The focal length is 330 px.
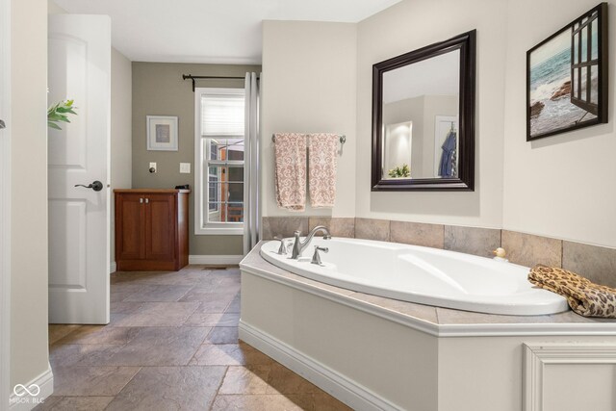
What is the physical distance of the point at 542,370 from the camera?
3.42 ft

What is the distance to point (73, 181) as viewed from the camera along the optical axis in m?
2.16

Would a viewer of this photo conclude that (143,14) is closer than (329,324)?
No

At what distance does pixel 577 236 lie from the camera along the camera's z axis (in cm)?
146

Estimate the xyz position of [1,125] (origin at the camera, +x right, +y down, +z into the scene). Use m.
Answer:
(-1.08, -0.28, 1.16)

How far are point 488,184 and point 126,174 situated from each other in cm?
372

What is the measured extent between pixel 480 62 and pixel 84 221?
9.08ft

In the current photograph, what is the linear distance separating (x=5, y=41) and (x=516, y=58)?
94.0 inches

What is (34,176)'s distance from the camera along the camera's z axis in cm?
138

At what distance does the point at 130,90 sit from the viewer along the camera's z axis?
3934 millimetres

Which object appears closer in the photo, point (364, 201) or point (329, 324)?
point (329, 324)

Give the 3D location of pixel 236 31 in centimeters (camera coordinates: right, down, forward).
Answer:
(-69, -168, 319)

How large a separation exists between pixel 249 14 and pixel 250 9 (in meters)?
0.10

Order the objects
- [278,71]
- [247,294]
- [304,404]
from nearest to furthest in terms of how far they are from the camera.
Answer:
[304,404] < [247,294] < [278,71]

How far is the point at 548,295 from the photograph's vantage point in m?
1.20

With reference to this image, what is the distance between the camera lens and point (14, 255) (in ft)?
4.25

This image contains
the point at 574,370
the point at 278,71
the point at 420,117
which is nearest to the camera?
the point at 574,370

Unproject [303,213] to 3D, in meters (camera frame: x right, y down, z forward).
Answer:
(-0.04, 0.07, 2.87)

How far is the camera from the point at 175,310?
2520 millimetres

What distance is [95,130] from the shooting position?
217cm

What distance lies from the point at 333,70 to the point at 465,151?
132 cm

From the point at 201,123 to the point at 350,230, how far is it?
2375 millimetres

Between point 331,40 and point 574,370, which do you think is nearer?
point 574,370
